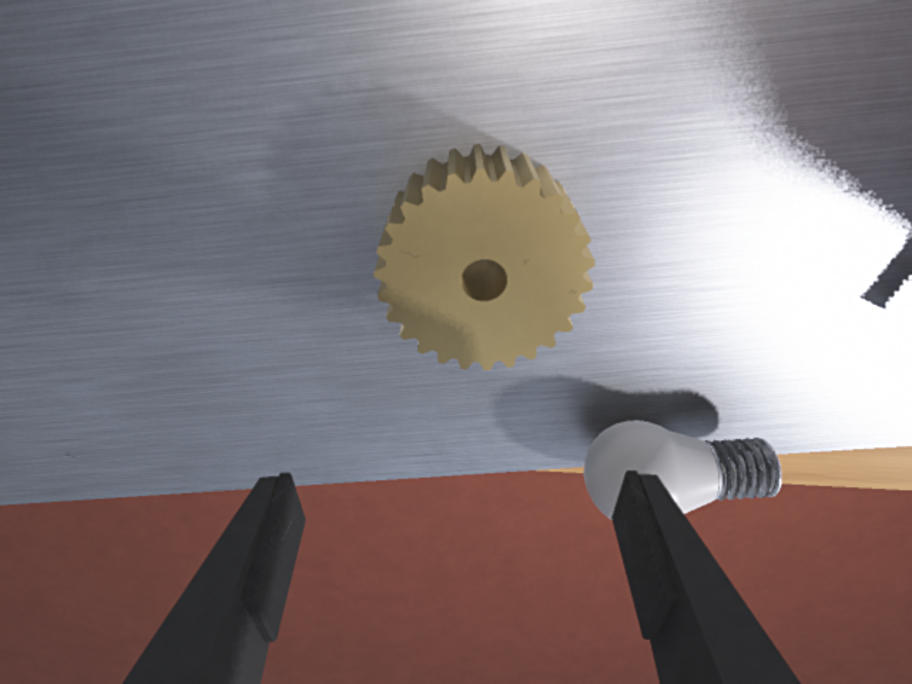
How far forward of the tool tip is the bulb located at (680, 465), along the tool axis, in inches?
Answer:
1 inch
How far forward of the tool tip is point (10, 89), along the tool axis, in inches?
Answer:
2 inches
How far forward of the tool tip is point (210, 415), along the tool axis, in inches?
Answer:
2 inches
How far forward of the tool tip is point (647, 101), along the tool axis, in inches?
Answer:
2 inches
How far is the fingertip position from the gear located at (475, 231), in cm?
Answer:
5 centimetres
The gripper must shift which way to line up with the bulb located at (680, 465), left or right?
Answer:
Right
